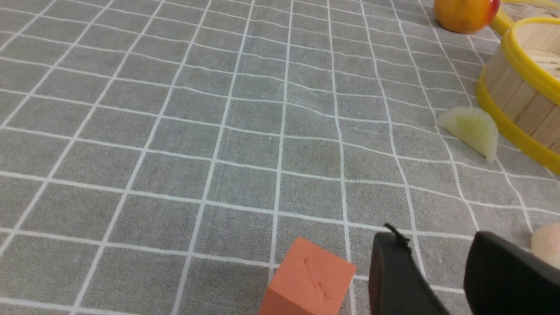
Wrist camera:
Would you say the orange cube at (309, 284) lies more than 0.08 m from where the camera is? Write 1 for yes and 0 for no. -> 1
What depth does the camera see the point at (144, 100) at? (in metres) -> ~0.317 m
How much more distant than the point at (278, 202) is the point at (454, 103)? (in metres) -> ~0.140 m
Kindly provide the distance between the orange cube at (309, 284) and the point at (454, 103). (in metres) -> ~0.298 m
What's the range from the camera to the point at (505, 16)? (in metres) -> ~0.575 m
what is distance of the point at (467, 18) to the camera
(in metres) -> ~0.512 m
